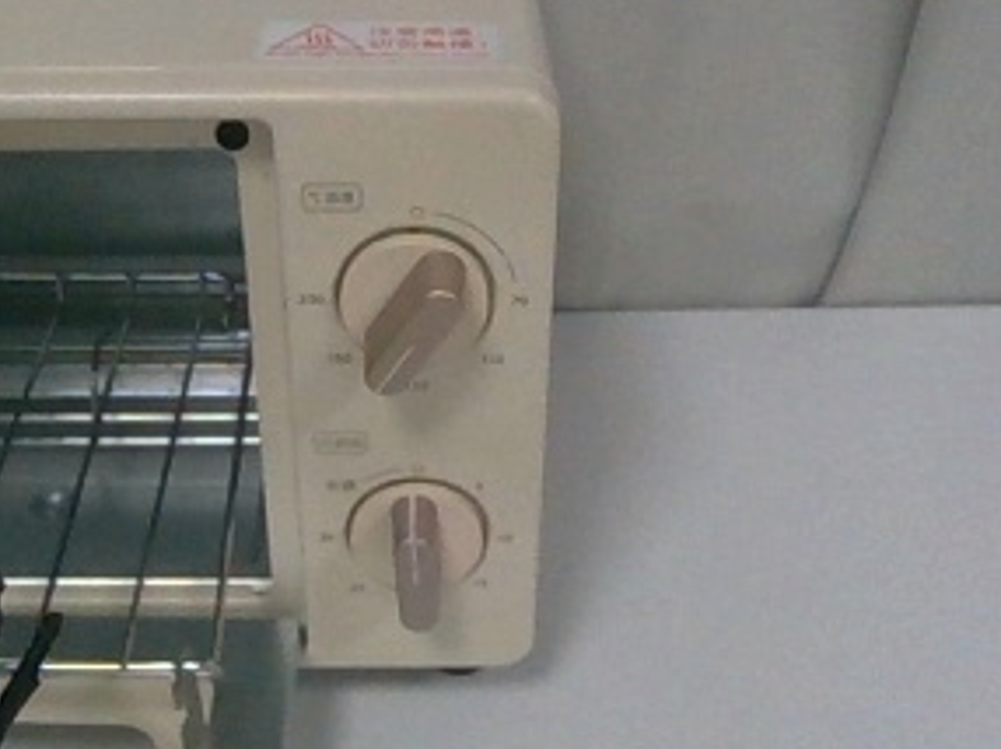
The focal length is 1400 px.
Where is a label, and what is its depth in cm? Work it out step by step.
Pixel: (295, 36)
Edge pixels: (260, 40), (498, 40)
Size in pixels = 498 - 260 = 238 px
Real size: about 5.5 cm
Depth = focal length * real size / size in pixels = 1400 * 5.5 / 238 = 32.4 cm
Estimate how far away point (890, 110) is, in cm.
52.7
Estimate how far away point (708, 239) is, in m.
0.572
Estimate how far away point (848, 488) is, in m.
0.499
